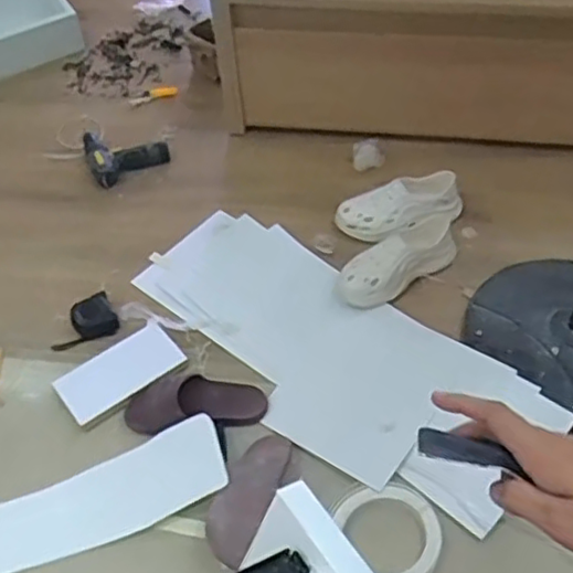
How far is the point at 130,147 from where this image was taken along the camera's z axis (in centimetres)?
171.1

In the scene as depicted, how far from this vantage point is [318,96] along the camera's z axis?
173.0 centimetres

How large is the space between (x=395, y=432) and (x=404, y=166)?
70.8 cm

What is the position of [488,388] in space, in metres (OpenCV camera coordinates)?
(0.361, 0.181, 1.264)

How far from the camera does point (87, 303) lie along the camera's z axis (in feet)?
4.541

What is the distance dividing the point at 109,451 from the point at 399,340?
558 millimetres

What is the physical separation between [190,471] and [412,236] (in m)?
0.636

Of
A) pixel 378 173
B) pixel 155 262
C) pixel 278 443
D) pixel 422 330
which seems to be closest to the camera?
pixel 278 443

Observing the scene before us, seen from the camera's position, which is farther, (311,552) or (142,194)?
(142,194)

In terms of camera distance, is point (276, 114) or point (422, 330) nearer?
point (422, 330)

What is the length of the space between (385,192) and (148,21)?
1141mm

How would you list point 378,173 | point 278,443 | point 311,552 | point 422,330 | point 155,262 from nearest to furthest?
point 311,552 → point 278,443 → point 422,330 → point 155,262 → point 378,173

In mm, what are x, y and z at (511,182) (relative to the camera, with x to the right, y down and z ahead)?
(512, -236, 1601)

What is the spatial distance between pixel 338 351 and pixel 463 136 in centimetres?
73.1

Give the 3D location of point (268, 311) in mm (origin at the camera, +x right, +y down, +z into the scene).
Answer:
(-35, 50, 1408)

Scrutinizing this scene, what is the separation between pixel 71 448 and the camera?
1.242 metres

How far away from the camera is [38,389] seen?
1311 mm

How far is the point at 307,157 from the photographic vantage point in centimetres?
174.2

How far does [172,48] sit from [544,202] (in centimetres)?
116.4

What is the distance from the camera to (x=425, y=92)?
1.681 m

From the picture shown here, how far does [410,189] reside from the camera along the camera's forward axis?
1.508 meters

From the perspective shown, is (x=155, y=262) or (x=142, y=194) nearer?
(x=155, y=262)

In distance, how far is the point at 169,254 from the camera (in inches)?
59.17
